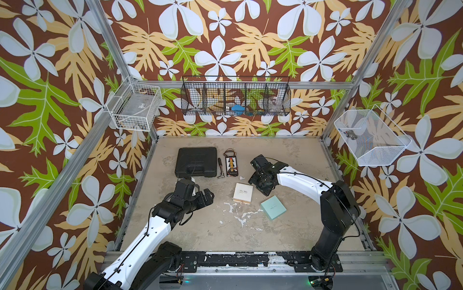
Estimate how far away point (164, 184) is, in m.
1.00
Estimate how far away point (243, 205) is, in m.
0.92
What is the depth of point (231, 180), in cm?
102.0
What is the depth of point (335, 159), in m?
1.15
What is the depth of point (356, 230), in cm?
85.2
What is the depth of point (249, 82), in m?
0.93
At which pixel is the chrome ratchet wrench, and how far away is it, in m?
(220, 163), 1.079 m
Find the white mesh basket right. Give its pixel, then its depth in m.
(373, 141), 0.830 m
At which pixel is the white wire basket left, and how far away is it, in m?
(134, 107), 0.860 m
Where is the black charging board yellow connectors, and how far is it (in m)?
(232, 170), 1.040 m
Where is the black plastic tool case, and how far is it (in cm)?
(193, 161), 103.3 cm
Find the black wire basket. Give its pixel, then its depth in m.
(204, 96), 0.986 m
